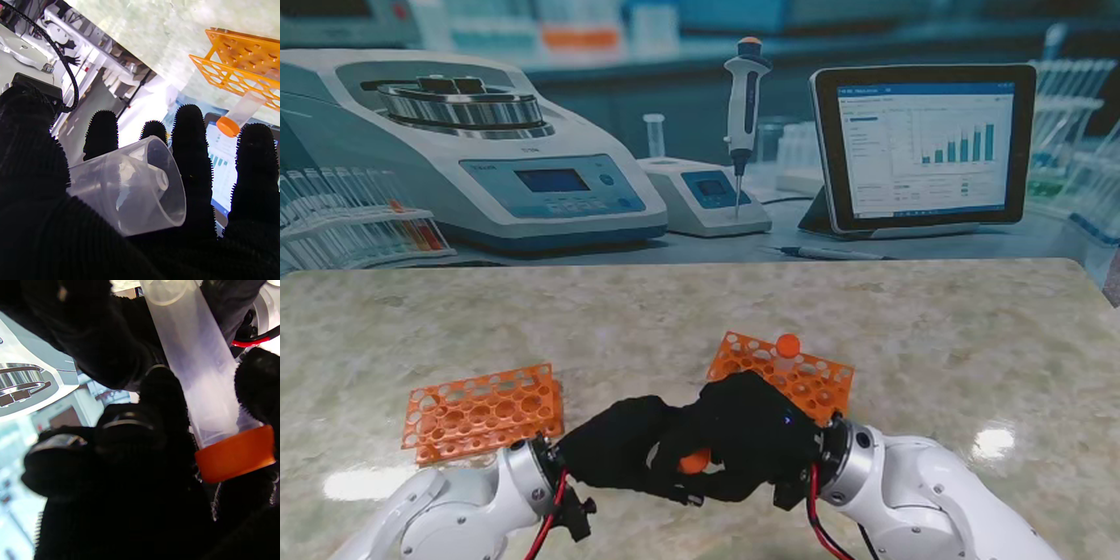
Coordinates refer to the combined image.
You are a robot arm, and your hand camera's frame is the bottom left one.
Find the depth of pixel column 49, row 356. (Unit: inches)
36.7 in.

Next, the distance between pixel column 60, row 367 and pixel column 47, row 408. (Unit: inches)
8.4 in.

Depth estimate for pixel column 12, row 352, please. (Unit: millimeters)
781 mm.

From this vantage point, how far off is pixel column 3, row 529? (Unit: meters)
0.643 m.

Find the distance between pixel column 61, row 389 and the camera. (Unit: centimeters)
96.5 cm.

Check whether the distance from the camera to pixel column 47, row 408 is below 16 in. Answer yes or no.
No.

